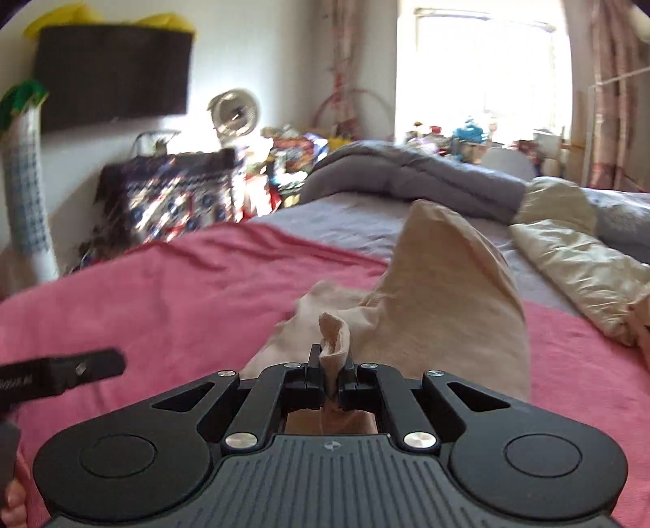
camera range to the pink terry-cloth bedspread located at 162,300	31.0 cm
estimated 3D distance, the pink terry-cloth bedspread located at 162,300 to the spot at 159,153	118.7 cm
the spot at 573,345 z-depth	29.0 cm
